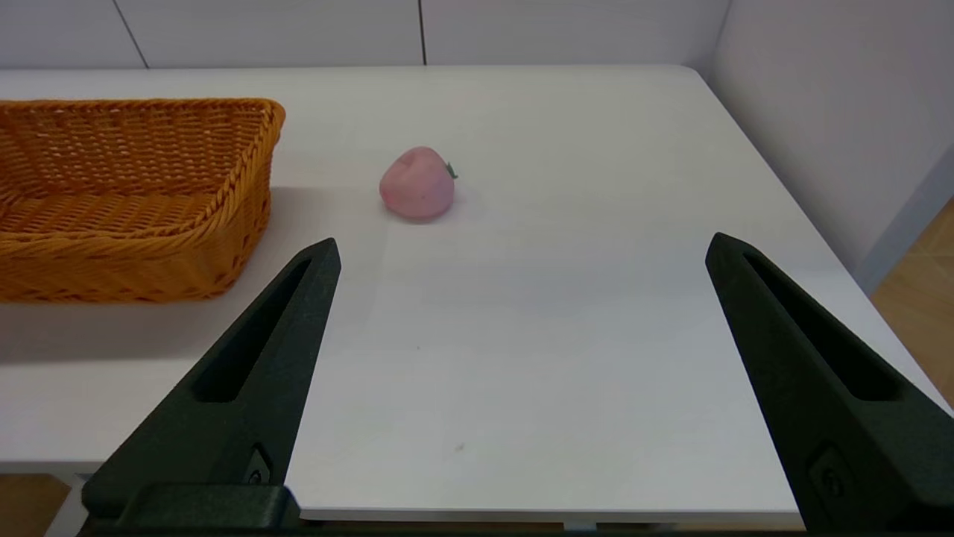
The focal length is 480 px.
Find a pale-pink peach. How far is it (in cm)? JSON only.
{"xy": [417, 183], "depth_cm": 40.6}
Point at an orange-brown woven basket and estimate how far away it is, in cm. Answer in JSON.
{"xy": [127, 198], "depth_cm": 44.7}
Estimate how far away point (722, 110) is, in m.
0.568
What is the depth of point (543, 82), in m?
0.635
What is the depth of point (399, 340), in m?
0.319
